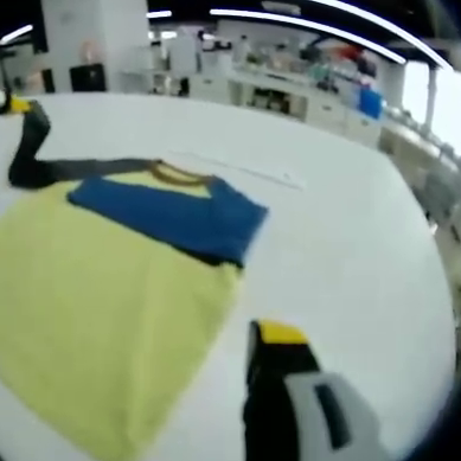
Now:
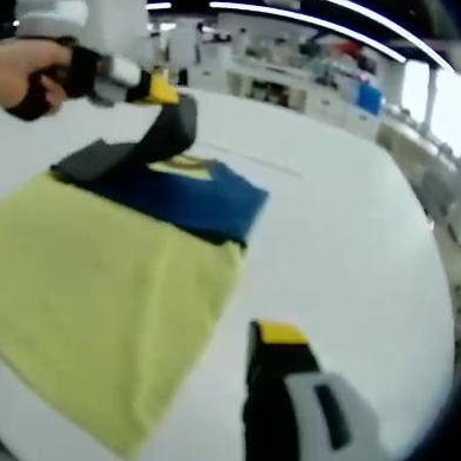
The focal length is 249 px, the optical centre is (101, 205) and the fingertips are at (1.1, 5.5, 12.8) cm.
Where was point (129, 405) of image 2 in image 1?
[122, 423]
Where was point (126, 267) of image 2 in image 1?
[120, 286]
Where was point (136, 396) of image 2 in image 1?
[129, 415]
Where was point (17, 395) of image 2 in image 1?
[12, 410]
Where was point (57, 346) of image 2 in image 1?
[51, 365]
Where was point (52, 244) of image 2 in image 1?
[49, 263]
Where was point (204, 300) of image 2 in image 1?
[199, 321]
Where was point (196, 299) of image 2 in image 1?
[190, 320]
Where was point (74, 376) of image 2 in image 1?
[67, 394]
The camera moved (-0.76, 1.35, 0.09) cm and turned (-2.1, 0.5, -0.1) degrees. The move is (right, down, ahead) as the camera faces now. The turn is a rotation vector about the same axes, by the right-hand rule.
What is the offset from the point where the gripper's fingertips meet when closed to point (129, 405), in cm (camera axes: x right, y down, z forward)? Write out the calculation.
Match in image 1: (122, 423)
Lens distortion: too large to triangulate
Estimated depth ≈ 14.7 cm
Right of the camera ≈ 2.2 cm
Down from the camera ≈ 15.5 cm
Offset = (right, down, depth) − fingertips = (2.2, 15.5, 14.7) − (1.1, 5.5, 12.8) = (1.1, 10.0, 1.9) cm
Between the fingers? no
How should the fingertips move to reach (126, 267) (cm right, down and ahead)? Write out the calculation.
Match in image 1: (120, 286)
Lens distortion: too large to triangulate
Estimated depth ≈ 26.6 cm
Right of the camera = (x − centre x) × depth ÷ focal length = (126 − 101) × 26.6 ÷ 249 = 2.7 cm
Down from the camera = (y − centre y) × depth ÷ focal length = (267 − 205) × 26.6 ÷ 249 = 6.6 cm
Offset = (right, down, depth) − fingertips = (2.7, 6.6, 26.6) − (1.1, 5.5, 12.8) = (1.6, 1.1, 13.8) cm
Between the fingers? no
